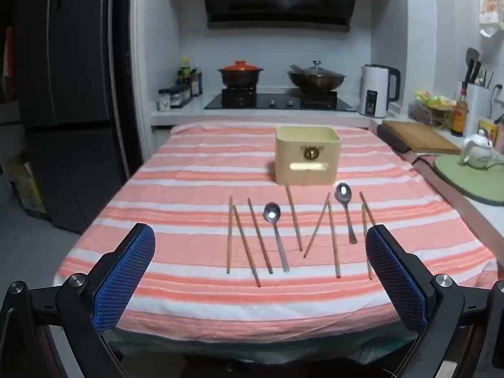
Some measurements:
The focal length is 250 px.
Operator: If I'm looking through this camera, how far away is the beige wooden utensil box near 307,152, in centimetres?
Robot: The depth is 60.5 centimetres.
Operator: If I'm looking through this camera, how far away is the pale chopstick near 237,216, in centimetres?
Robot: The depth is 52.2 centimetres.
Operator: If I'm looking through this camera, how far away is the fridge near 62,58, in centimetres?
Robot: The depth is 93.9 centimetres.
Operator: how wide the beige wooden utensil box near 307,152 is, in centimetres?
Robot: Roughly 16.1 centimetres.
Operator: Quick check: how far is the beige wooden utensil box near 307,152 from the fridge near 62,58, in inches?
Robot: Just about 50.3 inches.
